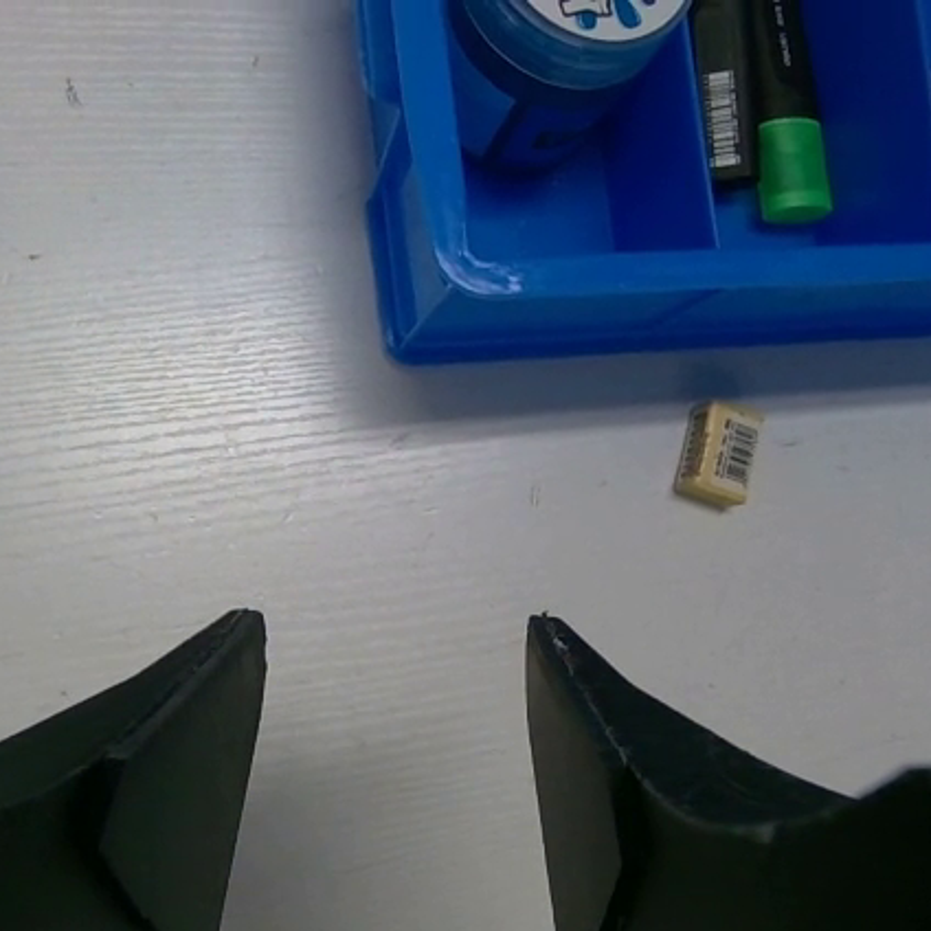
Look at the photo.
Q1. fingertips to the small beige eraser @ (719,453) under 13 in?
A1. yes

